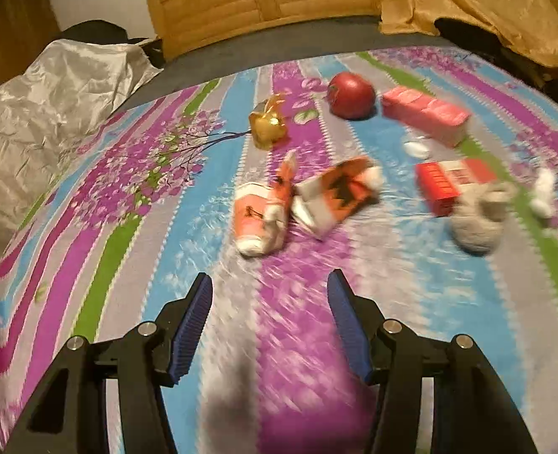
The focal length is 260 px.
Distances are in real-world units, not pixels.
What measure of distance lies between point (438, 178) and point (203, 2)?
1.711 meters

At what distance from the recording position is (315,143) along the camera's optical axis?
326 millimetres

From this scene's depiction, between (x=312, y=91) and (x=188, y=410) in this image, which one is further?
(x=312, y=91)

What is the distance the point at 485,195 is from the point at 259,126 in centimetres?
28.6

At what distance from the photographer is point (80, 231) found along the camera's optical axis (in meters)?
0.319

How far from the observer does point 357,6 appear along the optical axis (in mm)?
1082

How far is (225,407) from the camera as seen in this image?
0.139m

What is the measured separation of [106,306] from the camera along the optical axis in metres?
0.215

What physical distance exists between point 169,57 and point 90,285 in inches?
67.00

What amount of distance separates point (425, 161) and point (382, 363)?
265 mm

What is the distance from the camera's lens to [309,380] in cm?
14.3

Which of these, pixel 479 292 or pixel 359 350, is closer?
pixel 359 350

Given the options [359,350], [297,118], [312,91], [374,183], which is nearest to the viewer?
[359,350]

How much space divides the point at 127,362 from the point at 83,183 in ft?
1.818

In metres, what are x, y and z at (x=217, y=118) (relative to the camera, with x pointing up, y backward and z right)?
(0.207, -0.455, -0.117)

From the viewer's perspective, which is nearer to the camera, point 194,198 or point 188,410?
point 188,410

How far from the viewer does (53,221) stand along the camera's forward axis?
1.200ft

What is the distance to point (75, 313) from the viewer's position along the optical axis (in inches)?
8.44

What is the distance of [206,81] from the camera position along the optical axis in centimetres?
70.5

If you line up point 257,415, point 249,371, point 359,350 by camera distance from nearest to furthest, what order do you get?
point 359,350
point 257,415
point 249,371

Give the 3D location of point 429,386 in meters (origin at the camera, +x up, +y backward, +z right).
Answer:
(-0.103, -0.121, 0.097)

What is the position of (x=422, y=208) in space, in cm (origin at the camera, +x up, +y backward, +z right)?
(1.6, -21.3, 13.3)

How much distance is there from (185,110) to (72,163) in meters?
0.385
